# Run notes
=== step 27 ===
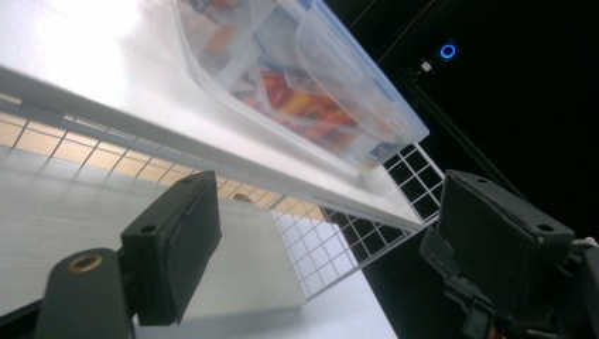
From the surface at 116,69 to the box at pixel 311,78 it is 9.0 cm.
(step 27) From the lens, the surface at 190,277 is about 7.5 cm away.
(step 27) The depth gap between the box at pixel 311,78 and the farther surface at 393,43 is 109.1 cm.
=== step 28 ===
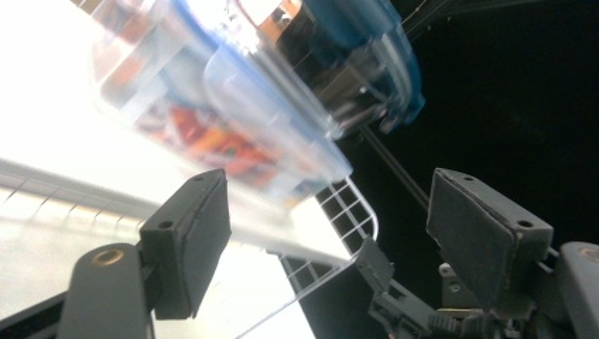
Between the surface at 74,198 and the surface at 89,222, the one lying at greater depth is the surface at 89,222.
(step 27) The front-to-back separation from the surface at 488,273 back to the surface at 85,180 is 20.6 cm.
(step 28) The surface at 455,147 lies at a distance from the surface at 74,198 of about 129.4 cm.
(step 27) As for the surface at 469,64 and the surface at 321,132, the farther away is the surface at 469,64.
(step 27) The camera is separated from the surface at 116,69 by 11.6 cm.
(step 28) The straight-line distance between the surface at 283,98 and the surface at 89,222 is 28.1 cm.
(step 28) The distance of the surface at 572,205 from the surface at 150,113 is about 130.7 cm.
